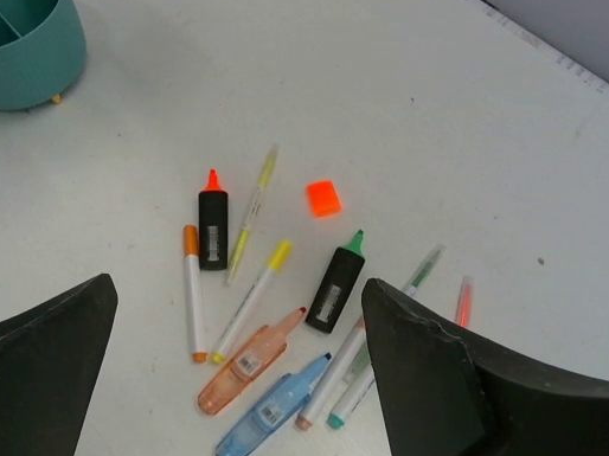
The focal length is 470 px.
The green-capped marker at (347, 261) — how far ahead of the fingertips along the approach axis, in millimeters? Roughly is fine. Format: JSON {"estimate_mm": 158}
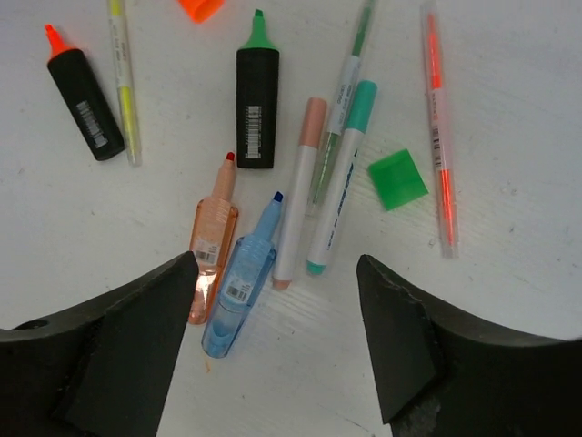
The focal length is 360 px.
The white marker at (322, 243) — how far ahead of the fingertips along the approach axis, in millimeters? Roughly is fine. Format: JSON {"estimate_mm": 52}
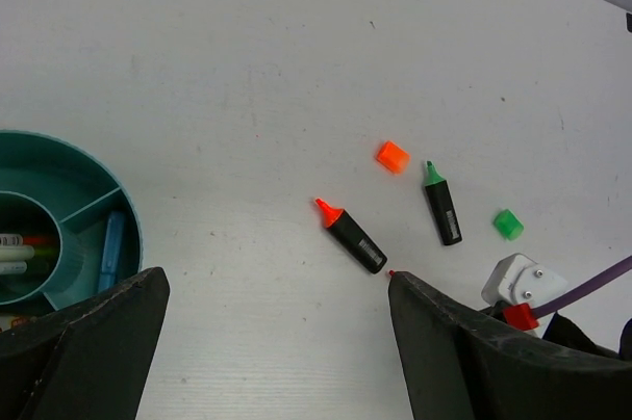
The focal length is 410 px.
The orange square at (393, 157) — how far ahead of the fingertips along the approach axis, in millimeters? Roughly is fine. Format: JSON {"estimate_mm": 267}
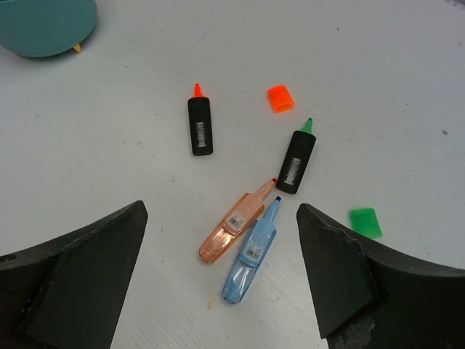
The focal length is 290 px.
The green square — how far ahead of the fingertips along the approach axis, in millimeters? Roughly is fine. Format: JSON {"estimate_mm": 72}
